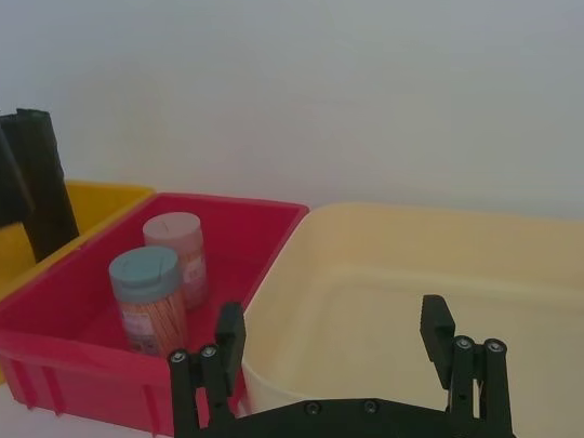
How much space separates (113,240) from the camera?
15.99 inches

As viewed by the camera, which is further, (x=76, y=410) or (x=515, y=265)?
(x=515, y=265)

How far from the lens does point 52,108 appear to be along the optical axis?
587mm

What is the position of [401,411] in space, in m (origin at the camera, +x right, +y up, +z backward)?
(0.029, -0.050, -0.110)

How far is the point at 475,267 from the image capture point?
0.423 metres

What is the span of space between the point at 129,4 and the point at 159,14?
0.039 meters

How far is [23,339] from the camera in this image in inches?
10.74

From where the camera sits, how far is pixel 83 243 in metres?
0.381

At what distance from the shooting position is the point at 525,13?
401mm

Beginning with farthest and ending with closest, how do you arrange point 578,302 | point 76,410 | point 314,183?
point 314,183, point 578,302, point 76,410

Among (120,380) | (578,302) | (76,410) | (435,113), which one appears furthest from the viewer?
(435,113)

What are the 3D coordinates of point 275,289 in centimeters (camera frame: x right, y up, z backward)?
(-1.2, -5.3, -32.5)

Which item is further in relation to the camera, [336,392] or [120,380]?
[336,392]

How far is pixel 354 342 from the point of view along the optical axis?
0.361m

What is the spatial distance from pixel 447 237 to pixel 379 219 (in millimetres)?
70

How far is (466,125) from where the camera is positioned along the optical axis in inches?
18.03

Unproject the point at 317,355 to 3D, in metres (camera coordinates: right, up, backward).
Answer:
(0.021, -0.112, -0.350)

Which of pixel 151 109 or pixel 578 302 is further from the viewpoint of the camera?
pixel 151 109

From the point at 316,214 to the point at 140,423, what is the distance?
22.5 cm

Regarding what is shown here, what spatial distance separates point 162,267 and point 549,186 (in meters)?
0.416

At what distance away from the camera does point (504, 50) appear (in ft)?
1.373

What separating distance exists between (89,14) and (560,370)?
61.2 cm
